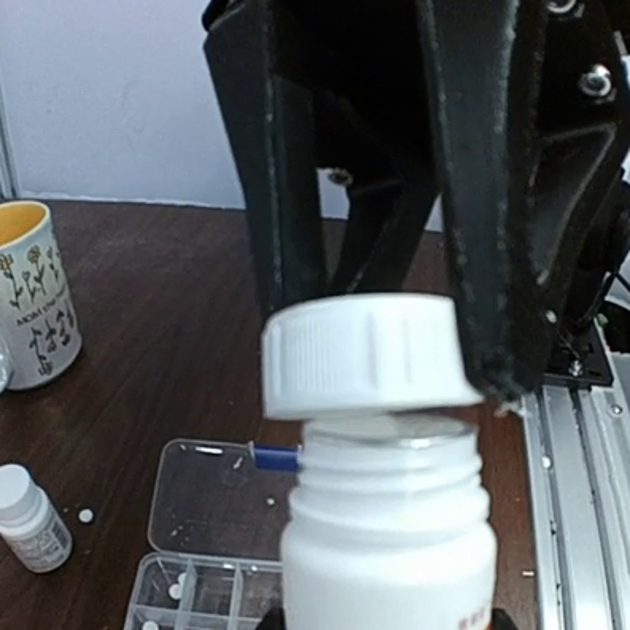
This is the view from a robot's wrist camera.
If a report wrongly lists one of the white plastic bottle @ <27, 522> or the white cap @ <382, 352> as the larger, which one does it list?
Answer: The white cap
On a slide of this picture viewed from its printed side, which way from the white cap @ <382, 352> is the mug @ <7, 288>, left or right?
Answer: Left
If the mug @ <7, 288> and the white cap @ <382, 352> traded places in a tray, with the white cap @ <382, 352> moving to where the mug @ <7, 288> is, which way in the image would the white cap @ <382, 352> move, left or right?
Answer: Left
Moving at the same steady speed straight from the camera, which could the gripper reach last, the white cap @ <382, 352> or the mug @ <7, 288>?
Answer: The mug
In the sentence 'the mug @ <7, 288> is ___ than the white cap @ <382, 352>', which word makes the sentence true, bigger or smaller?
Answer: Bigger
Lit by the same flash from equal distance, which of the white plastic bottle @ <27, 522> or the mug @ <7, 288> would block less of the light?
Answer: The white plastic bottle
